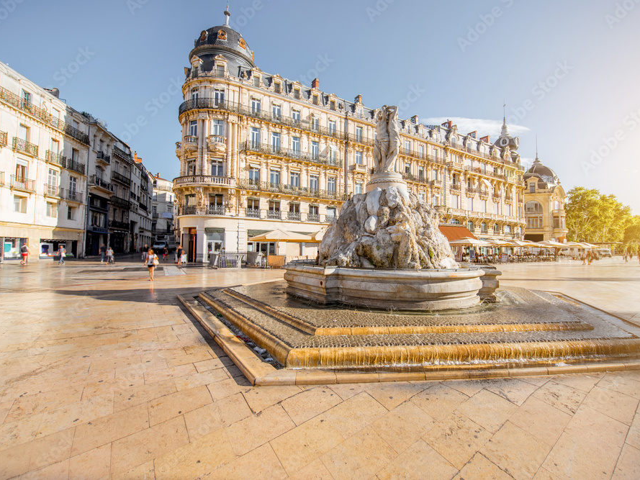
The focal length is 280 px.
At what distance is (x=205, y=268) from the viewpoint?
66.2ft

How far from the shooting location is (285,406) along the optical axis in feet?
9.43

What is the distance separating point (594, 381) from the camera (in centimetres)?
333

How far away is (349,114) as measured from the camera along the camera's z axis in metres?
31.9

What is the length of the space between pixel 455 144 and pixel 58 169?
44.4 metres

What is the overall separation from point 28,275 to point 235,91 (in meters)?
20.4

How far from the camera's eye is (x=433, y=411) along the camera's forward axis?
2.74 meters

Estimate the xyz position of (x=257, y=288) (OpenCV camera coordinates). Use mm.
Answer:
(-1961, 1532, 9143)

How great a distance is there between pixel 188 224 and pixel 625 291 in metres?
27.9

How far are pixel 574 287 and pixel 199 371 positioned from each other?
46.0 ft

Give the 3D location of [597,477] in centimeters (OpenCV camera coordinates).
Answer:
(200, 170, 194)

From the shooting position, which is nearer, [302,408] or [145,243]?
[302,408]

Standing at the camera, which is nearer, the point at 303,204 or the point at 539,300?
the point at 539,300

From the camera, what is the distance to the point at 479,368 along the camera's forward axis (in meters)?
3.55

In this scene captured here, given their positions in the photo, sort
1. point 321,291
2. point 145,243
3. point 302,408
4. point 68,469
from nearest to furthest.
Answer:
point 68,469 < point 302,408 < point 321,291 < point 145,243

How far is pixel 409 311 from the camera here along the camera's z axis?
5700 mm

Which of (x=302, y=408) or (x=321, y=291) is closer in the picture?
(x=302, y=408)

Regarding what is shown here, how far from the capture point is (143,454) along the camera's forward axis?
2260 mm

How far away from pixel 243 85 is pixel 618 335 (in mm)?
29395

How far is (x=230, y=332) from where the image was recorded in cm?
507

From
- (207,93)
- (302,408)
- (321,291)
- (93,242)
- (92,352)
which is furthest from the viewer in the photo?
(93,242)

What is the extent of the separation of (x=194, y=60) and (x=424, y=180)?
91.3ft

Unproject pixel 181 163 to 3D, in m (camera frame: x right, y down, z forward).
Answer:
(-12.53, -6.99, 26.57)
